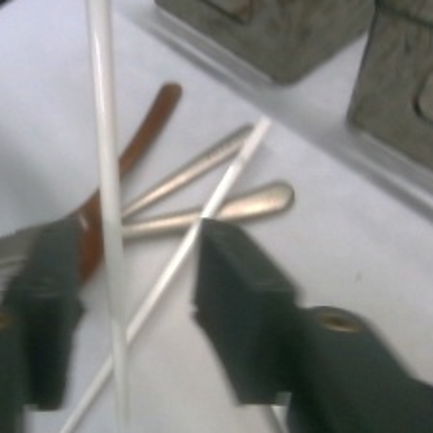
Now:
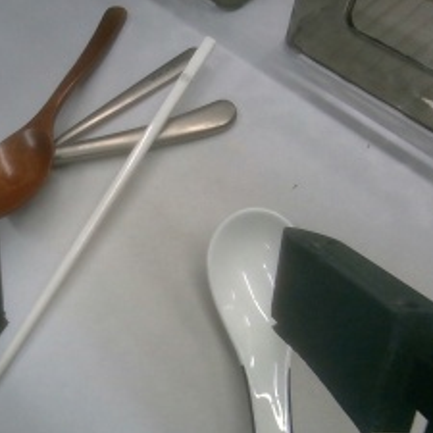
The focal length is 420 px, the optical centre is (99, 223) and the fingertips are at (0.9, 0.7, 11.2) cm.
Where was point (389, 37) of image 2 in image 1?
out of view
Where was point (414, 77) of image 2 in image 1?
out of view
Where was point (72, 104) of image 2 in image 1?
[126, 182]
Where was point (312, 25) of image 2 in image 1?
[374, 103]
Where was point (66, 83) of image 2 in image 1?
[121, 161]
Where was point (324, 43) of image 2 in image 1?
[387, 121]
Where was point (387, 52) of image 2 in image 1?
out of view
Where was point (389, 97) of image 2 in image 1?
out of view
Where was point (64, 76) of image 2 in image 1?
[119, 153]
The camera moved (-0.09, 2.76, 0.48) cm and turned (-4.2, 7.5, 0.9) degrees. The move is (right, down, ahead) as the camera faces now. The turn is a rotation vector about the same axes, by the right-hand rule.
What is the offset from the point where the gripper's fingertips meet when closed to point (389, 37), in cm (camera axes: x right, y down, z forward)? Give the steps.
In image 1: out of view, so can't triangulate
Estimated depth ≈ 19.4 cm
Right of the camera ≈ 13.6 cm
Down from the camera ≈ -8.7 cm
From the fingertips = (right, down, depth) − fingertips = (13.6, -8.7, 19.4) − (0.9, 0.7, 11.2) = (12.7, -9.4, 8.2) cm
Is that point where the fingertips would close? no
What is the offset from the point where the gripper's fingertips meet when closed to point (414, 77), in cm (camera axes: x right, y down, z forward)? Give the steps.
In image 1: out of view, so can't triangulate
Estimated depth ≈ 19.6 cm
Right of the camera ≈ 14.9 cm
Down from the camera ≈ -6.9 cm
From the fingertips = (right, down, depth) − fingertips = (14.9, -6.9, 19.6) − (0.9, 0.7, 11.2) = (14.0, -7.6, 8.4) cm
Is that point where the fingertips would close? no
